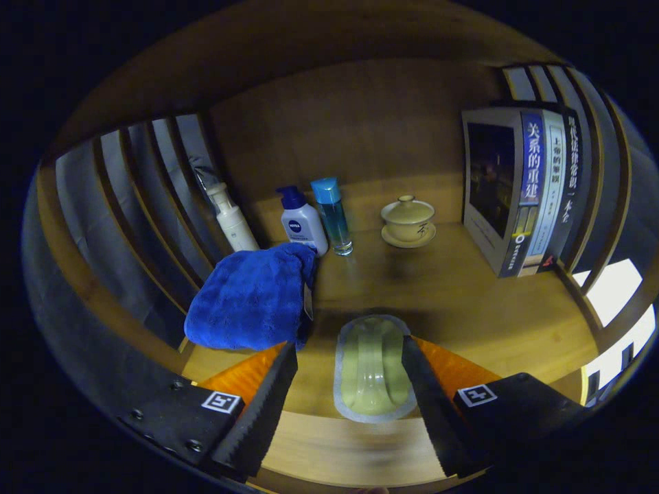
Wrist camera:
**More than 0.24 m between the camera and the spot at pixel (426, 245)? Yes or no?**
Yes

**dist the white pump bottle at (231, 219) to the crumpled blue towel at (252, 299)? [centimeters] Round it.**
Looks like 20 cm.

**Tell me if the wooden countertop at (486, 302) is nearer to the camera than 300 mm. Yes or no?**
Yes

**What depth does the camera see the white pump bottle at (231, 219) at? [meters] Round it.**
It's about 0.36 m away.

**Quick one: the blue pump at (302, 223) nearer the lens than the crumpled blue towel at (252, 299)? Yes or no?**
No

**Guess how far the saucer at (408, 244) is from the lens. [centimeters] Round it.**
Somewhere near 33 cm.

